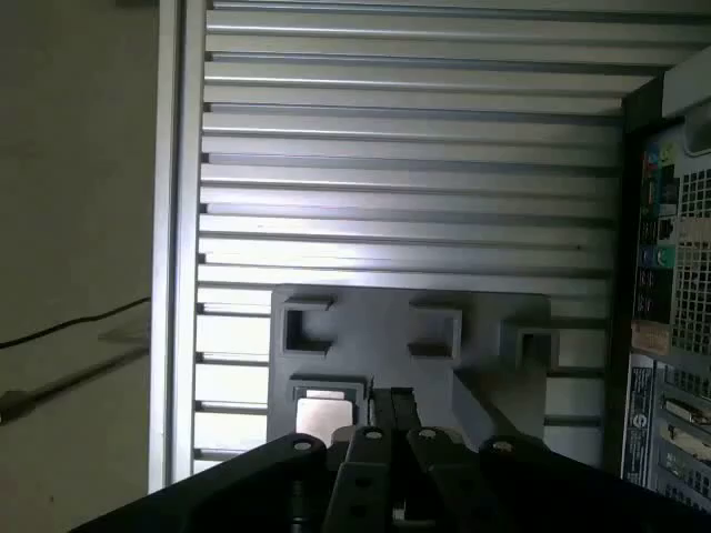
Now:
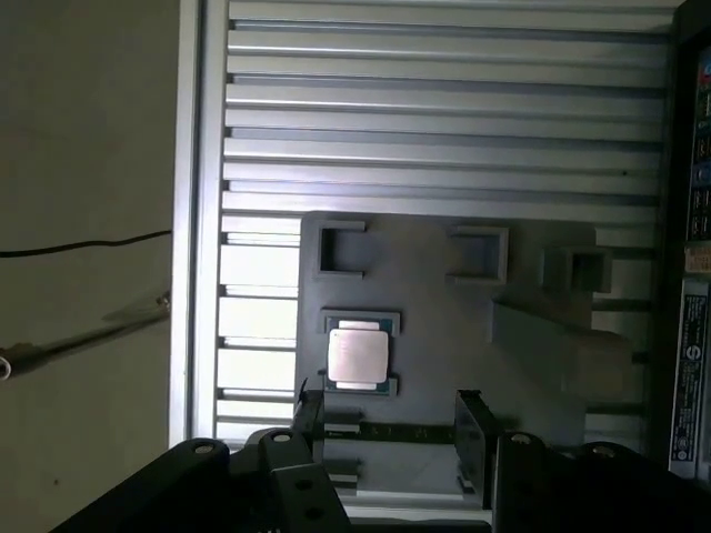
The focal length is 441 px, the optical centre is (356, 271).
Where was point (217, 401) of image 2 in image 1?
[194, 460]
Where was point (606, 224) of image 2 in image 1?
[561, 296]
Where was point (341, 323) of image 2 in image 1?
[308, 392]
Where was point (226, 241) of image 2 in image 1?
[201, 311]
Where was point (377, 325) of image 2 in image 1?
[341, 395]
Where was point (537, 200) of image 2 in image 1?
[495, 273]
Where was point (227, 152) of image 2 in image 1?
[202, 227]
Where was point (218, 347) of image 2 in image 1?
[194, 410]
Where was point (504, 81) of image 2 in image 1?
[465, 161]
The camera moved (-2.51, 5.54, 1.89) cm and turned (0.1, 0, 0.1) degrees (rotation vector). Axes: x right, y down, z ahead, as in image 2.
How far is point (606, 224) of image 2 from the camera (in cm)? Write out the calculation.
In image 1: (561, 296)
Lens distortion: small
Corrected for the turn = (561, 296) rotated by (-0.1, 0, -0.1) degrees = (561, 296)
Disparity in y = 296 - 224 = 72 px
Pixels from centre = 296 - 271 = 25 px
Depth = (focal length · move down - pixels from centre · move ahead) / disparity = (441 · 5.54 - 25 · 1.89) / 72 = (2443.14 - 47.25) / 72 = 2395.89 / 72 = 33.3 cm
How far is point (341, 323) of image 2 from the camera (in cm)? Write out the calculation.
In image 1: (308, 392)
Lens distortion: small
Corrected for the turn = (308, 392) rotated by (-0.1, 0, -0.1) degrees = (308, 393)
Disparity in y = 393 - 323 = 70 px
Pixels from centre = 393 - 271 = 122 px
Depth = (focal length · move down - pixels from centre · move ahead) / disparity = (441 · 5.54 - 122 · 1.89) / 70 = (2443.14 - 230.58) / 70 = 2212.56 / 70 = 31.6 cm
